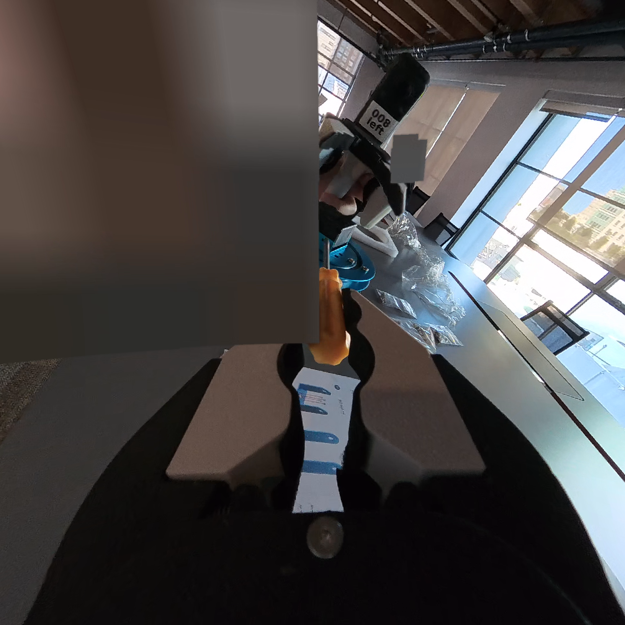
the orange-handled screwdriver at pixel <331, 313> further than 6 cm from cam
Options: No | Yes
Yes

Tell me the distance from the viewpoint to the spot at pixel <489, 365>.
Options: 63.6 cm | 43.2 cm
43.2 cm

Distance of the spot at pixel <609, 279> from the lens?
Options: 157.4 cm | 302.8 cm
302.8 cm

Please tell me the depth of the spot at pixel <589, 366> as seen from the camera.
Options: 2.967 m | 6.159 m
2.967 m

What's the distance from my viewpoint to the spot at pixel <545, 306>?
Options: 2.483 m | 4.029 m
2.483 m

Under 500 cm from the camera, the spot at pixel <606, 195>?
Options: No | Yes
Yes

